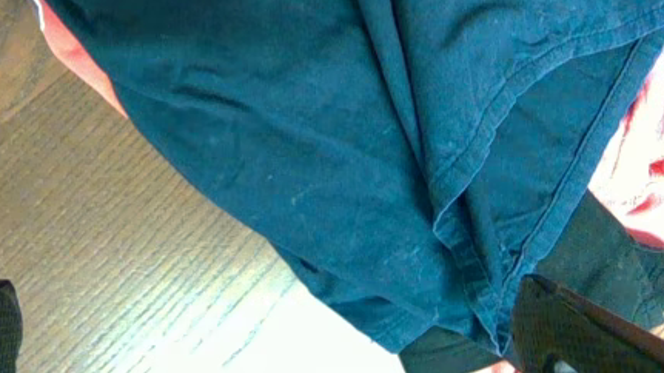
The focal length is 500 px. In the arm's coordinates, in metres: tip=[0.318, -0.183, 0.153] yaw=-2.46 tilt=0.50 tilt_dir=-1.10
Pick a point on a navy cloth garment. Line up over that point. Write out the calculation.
Navy cloth garment: pixel (370, 28)
Going straight down, the gripper lands at: (228, 224)
Gap right in the image ≈ 0.058 m
Gap up in the image ≈ 0.089 m
Image right, in the arm's axes = (cos(yaw), sin(yaw)) = (cos(-2.46), sin(-2.46)) = (-0.777, -0.630)
Image up, in the arm's axes = (-sin(yaw), cos(yaw)) = (0.630, -0.777)
Move = gap right · image right + gap up · image up = 0.058 · (-0.777, -0.630) + 0.089 · (0.630, -0.777) = (0.011, -0.106) m
Target = tip + move = (0.318, -0.183) + (0.011, -0.106) = (0.329, -0.289) m
Length of the move = √(0.011² + (-0.106)²) = 0.107 m
Lined up already (within 0.02 m)? 0.107 ≥ 0.02, so no
